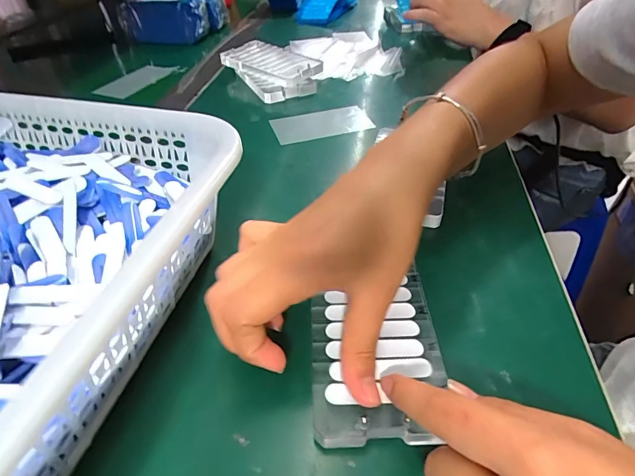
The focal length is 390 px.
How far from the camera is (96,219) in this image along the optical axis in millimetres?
246

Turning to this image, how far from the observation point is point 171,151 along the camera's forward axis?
0.890 ft

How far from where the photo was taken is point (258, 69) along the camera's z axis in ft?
1.584

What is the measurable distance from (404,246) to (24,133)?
290 millimetres

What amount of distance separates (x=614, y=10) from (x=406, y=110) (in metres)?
0.146

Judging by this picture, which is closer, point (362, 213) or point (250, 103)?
point (362, 213)

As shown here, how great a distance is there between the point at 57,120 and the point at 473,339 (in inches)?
12.43

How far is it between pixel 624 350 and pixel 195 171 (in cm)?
37.7

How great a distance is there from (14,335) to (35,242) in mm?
61

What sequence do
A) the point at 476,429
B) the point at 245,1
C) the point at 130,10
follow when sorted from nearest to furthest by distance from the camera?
the point at 476,429 < the point at 130,10 < the point at 245,1

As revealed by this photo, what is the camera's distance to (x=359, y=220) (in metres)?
0.185

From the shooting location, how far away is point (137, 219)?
0.246 meters

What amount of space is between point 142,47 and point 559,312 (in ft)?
2.244

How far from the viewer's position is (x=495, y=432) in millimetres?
134

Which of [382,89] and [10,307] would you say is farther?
[382,89]

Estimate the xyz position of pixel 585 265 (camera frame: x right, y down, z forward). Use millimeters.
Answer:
(562, 58, 813)

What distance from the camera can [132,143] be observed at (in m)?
0.275

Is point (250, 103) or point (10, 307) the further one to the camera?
point (250, 103)

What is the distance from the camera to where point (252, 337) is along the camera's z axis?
184 millimetres

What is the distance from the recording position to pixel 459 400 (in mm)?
151

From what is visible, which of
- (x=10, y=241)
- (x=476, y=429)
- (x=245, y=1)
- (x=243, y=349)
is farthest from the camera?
(x=245, y=1)

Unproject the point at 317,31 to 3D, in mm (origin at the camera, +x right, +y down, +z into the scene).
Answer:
(1, -357, 664)

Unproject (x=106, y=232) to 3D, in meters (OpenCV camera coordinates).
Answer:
(-0.130, -0.004, 0.242)
